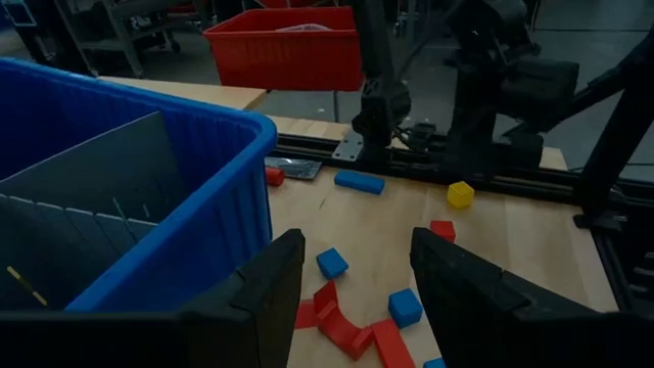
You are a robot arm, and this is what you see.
Q: Is the right half of the image free of the part of the blue bin at x=62, y=106?
A: yes
Q: To get the yellow block at x=460, y=190 out of the picture by the shortest sideways route, do I slide it right or left?
A: right
Q: Looking from the bottom of the picture upward, is the blue block at x=351, y=179 seen earlier than the red block at x=391, y=348?
A: no
Q: Suppose a leash fixed at the camera lets a toy go as far as the blue block at x=351, y=179 at most. Could the toy get to the red block at x=391, y=348?
A: yes
Q: If you cropped rows off the top of the photo one at a time, which of the red block at x=391, y=348 or the yellow block at x=460, y=190 would disappear first?
A: the yellow block
Q: Suppose scene points in front of the lens get negative z values. Which object's z is the minimum of the two, the yellow block at x=460, y=190 or the red block at x=391, y=348?
A: the yellow block
